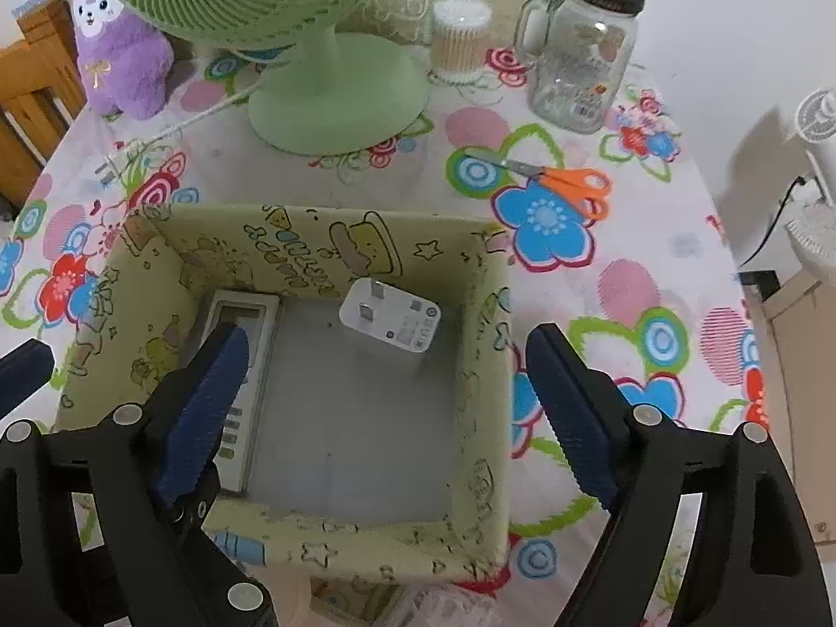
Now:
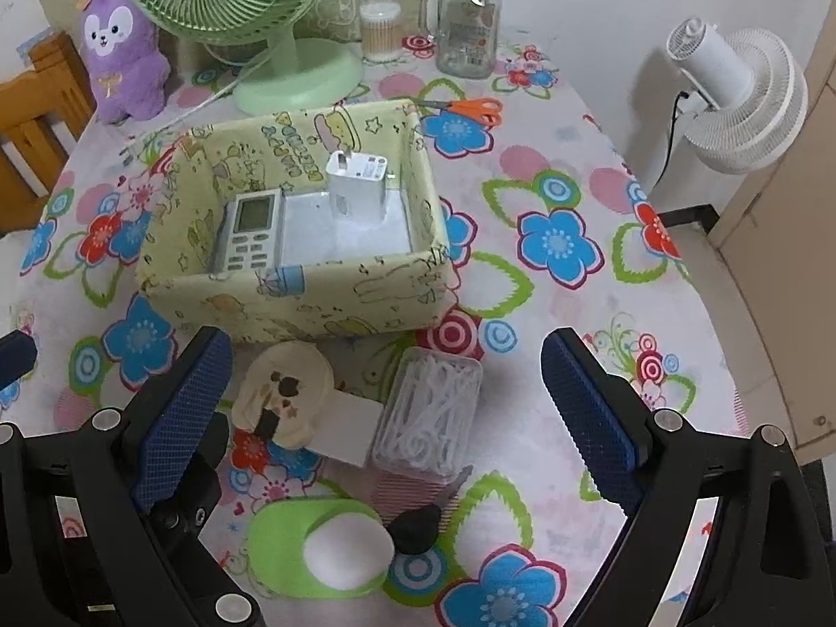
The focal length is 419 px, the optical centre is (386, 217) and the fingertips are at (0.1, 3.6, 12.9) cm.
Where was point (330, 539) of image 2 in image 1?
out of view
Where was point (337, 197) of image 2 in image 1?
[355, 348]
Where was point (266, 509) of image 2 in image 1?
out of view
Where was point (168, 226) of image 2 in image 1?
[102, 359]
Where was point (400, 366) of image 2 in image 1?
[399, 588]
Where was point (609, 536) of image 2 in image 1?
out of view
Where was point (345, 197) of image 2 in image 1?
[367, 351]
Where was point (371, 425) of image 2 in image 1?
out of view
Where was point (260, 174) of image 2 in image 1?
[246, 276]
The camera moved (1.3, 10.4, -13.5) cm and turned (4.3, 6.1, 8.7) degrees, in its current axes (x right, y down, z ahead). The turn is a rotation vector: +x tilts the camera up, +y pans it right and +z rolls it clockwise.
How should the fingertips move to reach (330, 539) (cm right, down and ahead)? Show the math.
Match in image 1: out of view, so can't triangulate
Estimated depth: about 19.1 cm
Right of the camera: about -3.3 cm
Down from the camera: about 18.9 cm
From the fingertips = (right, down, depth) - fingertips = (-3.3, 18.9, 19.1) - (0.1, 3.6, 12.9) = (-3.4, 15.3, 6.2) cm
Between the fingers? no
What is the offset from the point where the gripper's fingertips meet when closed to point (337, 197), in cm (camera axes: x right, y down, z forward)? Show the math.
Match in image 1: (355, 348)
Lens distortion: small
Without the rotation = (355, 348) rotated by (-4.3, -6.1, -8.7) degrees = (332, 392)
Parallax in y = 392 - 197 = 195 px
Pixels from centre = 392 - 217 = 175 px
Depth = (focal length * move down - pixels from centre * move ahead) / parallax = (419 * 10.4 - 175 * (-13.5)) / 195 = (4357.6 - (-2362.5)) / 195 = 6720.1 / 195 = 34.5 cm
Right of the camera = (x - centre x) * depth / focal length = (337 - 386) * 34.5 / 419 = -4.0 cm
Down from the camera = (y - centre y) * depth / focal length = (197 - 217) * 34.5 / 419 = -1.6 cm
From the fingertips = (right, down, depth) - fingertips = (-4.0, -1.6, 34.5) - (0.1, 3.6, 12.9) = (-4.1, -5.2, 21.6) cm
Between the fingers? no
